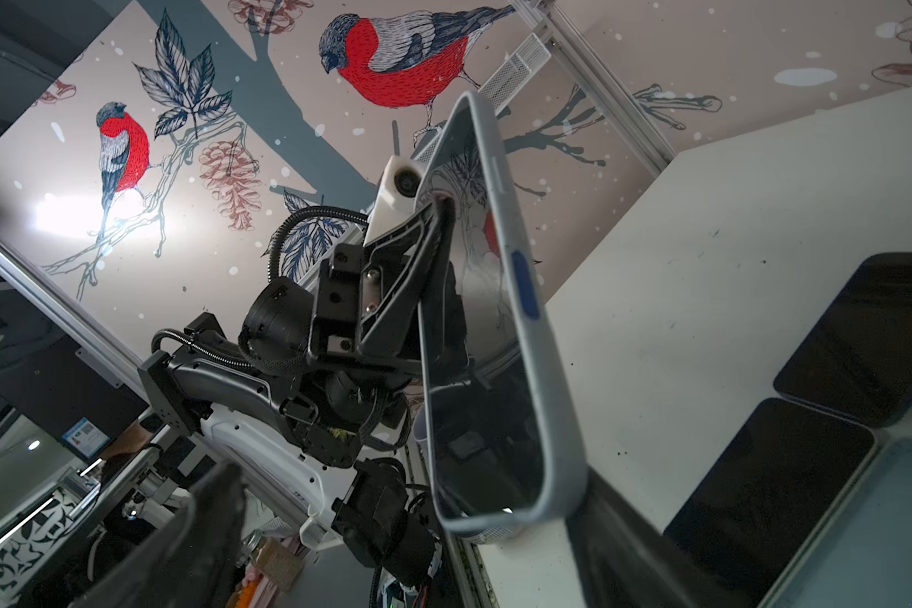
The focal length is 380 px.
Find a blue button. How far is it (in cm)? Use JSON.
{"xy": [527, 295], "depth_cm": 10.1}
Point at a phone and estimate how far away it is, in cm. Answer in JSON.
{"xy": [508, 468], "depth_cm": 9.4}
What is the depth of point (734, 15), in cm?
52.4
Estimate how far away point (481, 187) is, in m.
0.130
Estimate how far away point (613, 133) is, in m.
0.793
